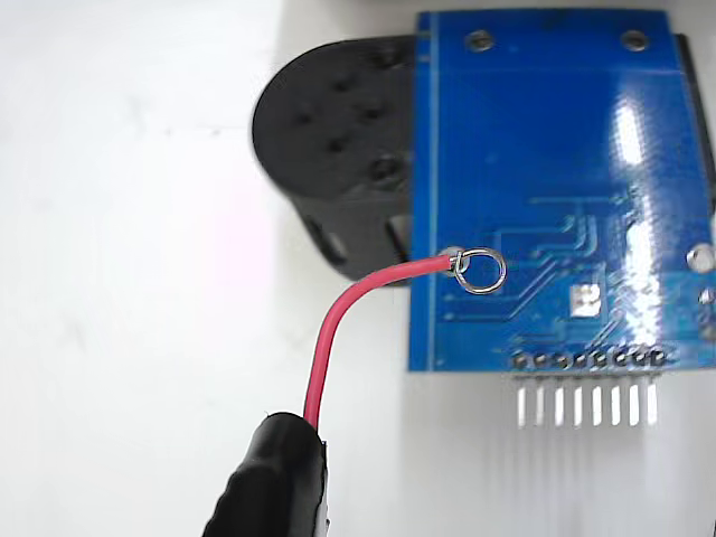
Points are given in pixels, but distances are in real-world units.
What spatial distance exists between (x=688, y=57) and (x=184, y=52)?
0.24 meters

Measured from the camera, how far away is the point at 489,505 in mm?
247

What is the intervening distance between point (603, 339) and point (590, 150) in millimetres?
55

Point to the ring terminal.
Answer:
(482, 269)

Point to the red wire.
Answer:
(330,321)

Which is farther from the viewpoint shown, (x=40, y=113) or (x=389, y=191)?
(x=40, y=113)

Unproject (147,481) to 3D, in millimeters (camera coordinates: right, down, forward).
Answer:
(-89, 81, 275)

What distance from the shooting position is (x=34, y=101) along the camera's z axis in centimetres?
37.1

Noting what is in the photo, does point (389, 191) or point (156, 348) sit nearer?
point (389, 191)

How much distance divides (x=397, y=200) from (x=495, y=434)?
9.1 cm

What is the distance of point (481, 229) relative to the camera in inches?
7.99

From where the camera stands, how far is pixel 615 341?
185mm

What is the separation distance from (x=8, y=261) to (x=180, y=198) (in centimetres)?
9.8

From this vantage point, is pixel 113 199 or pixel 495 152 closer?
pixel 495 152

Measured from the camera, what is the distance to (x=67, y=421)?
0.29 meters

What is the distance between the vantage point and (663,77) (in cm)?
21.4

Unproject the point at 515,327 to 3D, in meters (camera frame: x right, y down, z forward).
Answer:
(0.034, 0.014, 0.191)

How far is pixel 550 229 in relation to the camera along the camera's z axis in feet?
0.66

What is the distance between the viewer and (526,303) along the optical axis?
19.3cm
